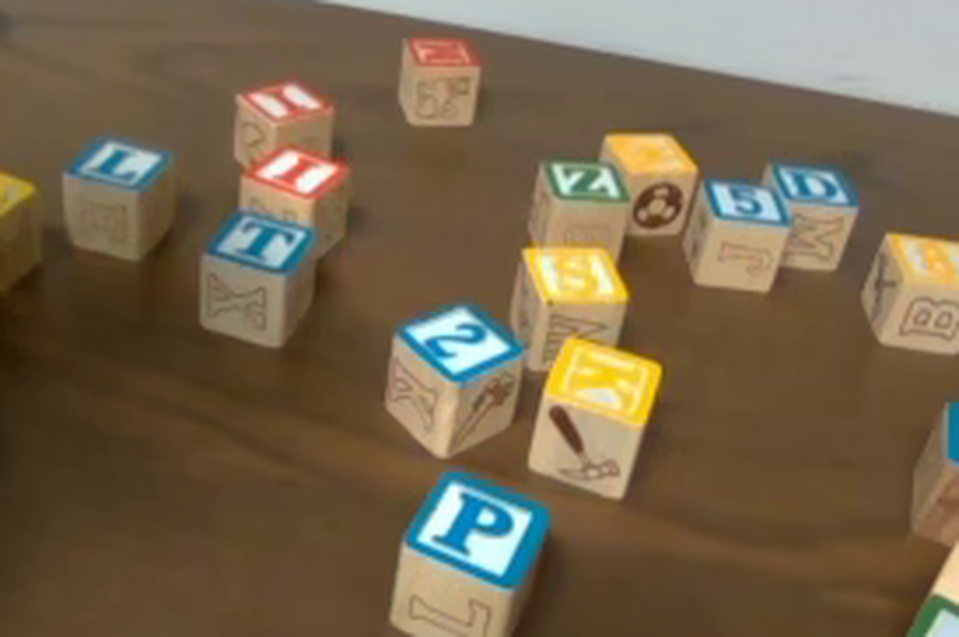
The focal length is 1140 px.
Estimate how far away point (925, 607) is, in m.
0.29
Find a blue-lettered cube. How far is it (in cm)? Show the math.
Pixel: (257, 267)
Edges: (242, 339), (272, 217)
Span in the image = sqrt((272 - 242)**2 + (339 - 217)**2) = 126 px
True span ~ 4.1 cm
Distance = focal length * true span / span in the image = 1140 * 4.1 / 126 = 37.1 cm
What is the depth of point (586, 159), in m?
0.51
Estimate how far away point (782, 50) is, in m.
0.60
